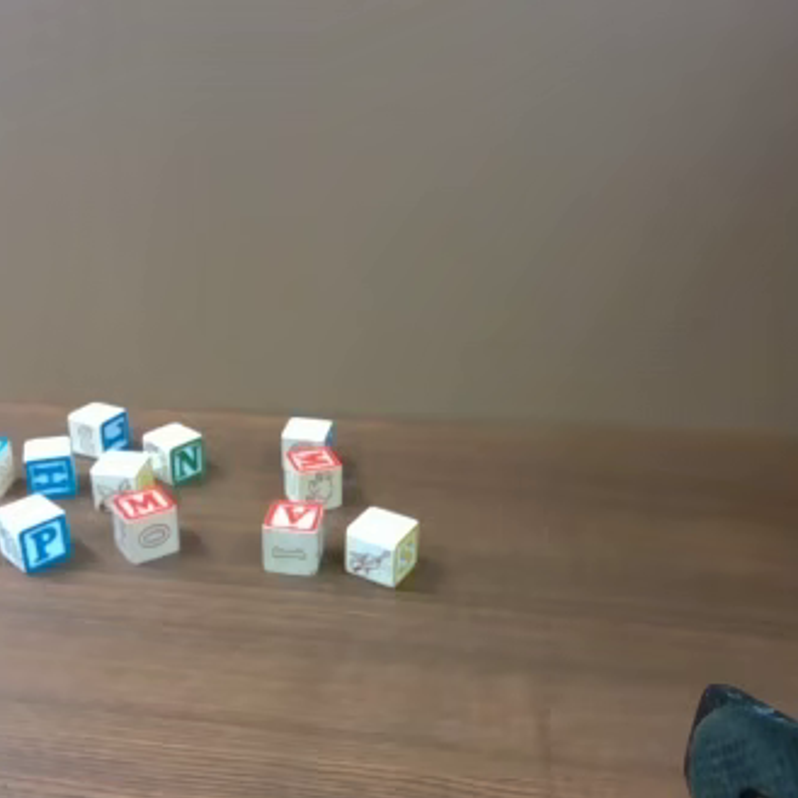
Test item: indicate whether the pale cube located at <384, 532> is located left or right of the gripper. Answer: In this image, the pale cube located at <384, 532> sits on the gripper's right.
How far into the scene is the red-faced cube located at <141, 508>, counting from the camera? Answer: From the look of it, the red-faced cube located at <141, 508> is 17.6 inches from the camera.
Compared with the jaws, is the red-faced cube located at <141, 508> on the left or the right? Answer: Relative to the gripper, the red-faced cube located at <141, 508> is on the left.
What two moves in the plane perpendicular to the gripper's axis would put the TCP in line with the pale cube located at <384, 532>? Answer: The alignment correction needed for the pale cube located at <384, 532> in gripper coordinates is 1.5 inches right and 6.1 inches down.
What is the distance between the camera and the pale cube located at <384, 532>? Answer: In camera coordinates, the pale cube located at <384, 532> has a depth of 16.8 inches.
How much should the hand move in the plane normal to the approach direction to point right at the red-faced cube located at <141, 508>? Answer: In the gripper's frame, pointing the fingers straight at the red-faced cube located at <141, 508> calls for a shift of 3.9 inches left and 6.0 inches down.
